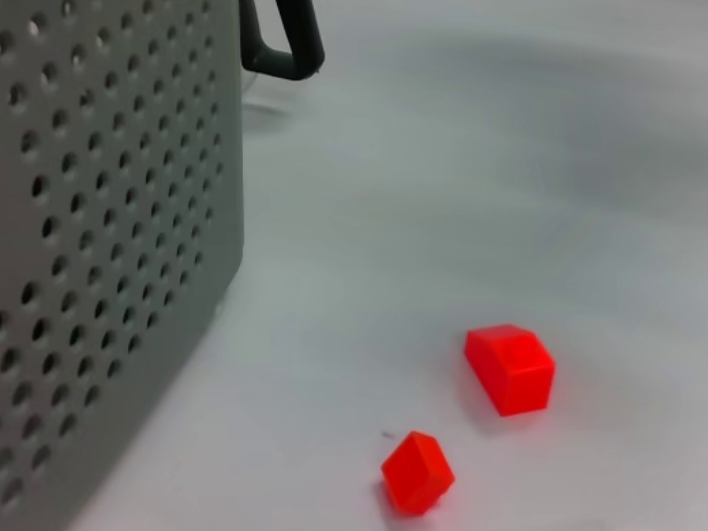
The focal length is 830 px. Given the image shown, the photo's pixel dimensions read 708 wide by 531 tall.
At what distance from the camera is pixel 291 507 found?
231mm

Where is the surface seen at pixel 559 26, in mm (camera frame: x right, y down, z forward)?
(129, -150, 526)

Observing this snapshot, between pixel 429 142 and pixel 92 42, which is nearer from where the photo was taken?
pixel 92 42

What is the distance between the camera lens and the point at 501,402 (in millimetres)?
258

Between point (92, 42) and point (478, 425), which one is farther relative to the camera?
point (478, 425)

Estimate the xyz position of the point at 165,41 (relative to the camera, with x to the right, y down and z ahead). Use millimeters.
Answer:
(-47, -56, 209)

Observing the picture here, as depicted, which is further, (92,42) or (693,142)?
(693,142)

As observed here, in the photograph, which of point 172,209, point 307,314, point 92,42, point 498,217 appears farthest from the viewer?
point 498,217

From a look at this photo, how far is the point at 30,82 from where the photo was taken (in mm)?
161

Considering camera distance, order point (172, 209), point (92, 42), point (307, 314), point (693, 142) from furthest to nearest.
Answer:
point (693, 142), point (307, 314), point (172, 209), point (92, 42)

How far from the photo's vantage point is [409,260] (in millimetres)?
324

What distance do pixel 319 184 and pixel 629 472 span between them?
0.184m

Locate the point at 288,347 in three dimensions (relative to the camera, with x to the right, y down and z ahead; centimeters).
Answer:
(-2.2, 2.8, 28.3)

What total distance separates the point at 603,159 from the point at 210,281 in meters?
0.210

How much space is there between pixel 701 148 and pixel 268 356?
24.6 centimetres

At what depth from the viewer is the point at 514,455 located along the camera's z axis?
248 millimetres

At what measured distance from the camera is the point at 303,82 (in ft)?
1.486

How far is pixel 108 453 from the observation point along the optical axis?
22.5 centimetres

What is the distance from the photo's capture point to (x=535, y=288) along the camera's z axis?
312 millimetres

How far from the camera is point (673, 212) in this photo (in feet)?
1.167

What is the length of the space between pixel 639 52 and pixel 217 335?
33.3cm

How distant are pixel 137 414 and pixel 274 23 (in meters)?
0.332
